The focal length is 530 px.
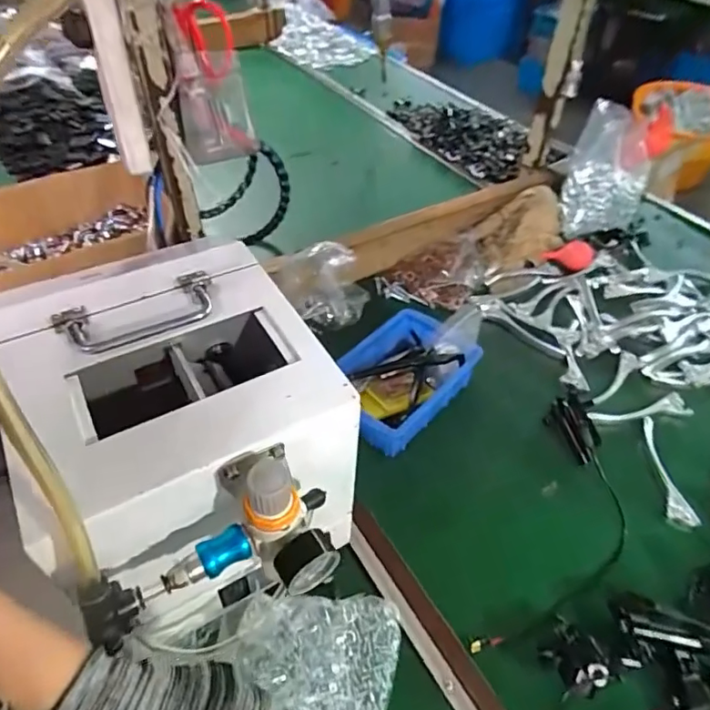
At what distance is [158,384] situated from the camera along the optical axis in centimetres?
45.3

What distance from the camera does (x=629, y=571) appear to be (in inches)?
22.48

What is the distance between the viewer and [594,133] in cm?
93.7

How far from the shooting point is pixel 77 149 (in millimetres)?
1141

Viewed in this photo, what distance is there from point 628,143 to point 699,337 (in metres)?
0.387

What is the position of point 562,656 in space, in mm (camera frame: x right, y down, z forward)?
(196, 285, 498)

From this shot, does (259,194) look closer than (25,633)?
No

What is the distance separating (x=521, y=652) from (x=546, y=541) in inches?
5.34

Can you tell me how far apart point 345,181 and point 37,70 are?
0.818 m

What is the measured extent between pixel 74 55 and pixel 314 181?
2.288 feet

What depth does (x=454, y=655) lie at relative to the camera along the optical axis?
1.639 ft

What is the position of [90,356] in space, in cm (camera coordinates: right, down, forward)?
(-20.1, 0.1, 40.2)

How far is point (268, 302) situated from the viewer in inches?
17.99

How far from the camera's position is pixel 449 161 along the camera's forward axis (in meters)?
1.133

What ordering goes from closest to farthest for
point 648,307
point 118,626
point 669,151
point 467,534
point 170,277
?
point 118,626 → point 170,277 → point 467,534 → point 648,307 → point 669,151

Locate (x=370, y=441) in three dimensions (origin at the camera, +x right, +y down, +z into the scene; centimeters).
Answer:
(1.8, 10.7, 64.8)

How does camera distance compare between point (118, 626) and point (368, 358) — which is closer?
point (118, 626)

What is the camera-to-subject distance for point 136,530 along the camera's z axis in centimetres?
34.9

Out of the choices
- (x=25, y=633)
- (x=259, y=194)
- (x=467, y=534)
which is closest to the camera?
(x=25, y=633)

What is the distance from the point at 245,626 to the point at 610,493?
1.431 ft

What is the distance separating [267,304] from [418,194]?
2.513 ft

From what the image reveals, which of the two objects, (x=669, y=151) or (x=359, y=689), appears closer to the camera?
(x=359, y=689)

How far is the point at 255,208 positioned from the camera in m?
0.948
